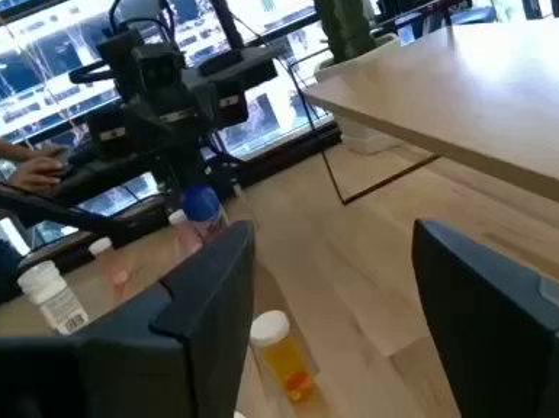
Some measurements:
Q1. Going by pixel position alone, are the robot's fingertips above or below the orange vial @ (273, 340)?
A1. The robot's fingertips appear above the orange vial @ (273, 340) in the photo.

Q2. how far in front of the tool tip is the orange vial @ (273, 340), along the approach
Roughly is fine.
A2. Looks like 15 cm.

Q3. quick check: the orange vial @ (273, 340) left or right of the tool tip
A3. Hmm, left.

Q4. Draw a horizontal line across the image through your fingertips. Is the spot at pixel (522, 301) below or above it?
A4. In the image, the spot at pixel (522, 301) is below the fingertips.

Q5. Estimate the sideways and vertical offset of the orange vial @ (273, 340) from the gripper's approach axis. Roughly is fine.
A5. Move the gripper 3 cm left and 16 cm down.

